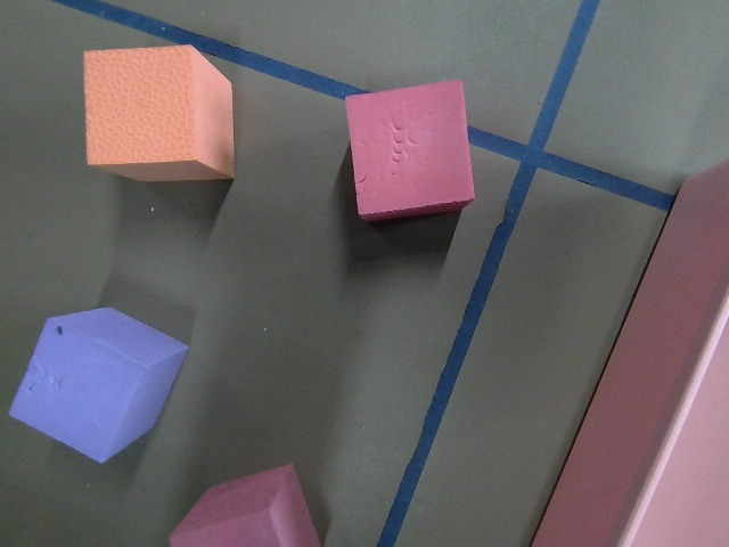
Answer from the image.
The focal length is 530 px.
Query: Could you check if the purple cube located at <259, 509> is to the left or right of the block located at <103, 370> in this image?
Result: right
Query: If the robot picked up the purple cube located at <259, 509> and carried it over to the orange cube located at <157, 101>, would it move up or down in the image?
Result: up
Query: Is the block located at <103, 370> wider than what fits between fingers that open to 10 cm? Reply YES or NO.
Result: NO
Query: Which lateral direction should the orange cube located at <157, 101> be displaced in so that it is horizontally centred in the frame, the camera remaining stationary?
Result: right
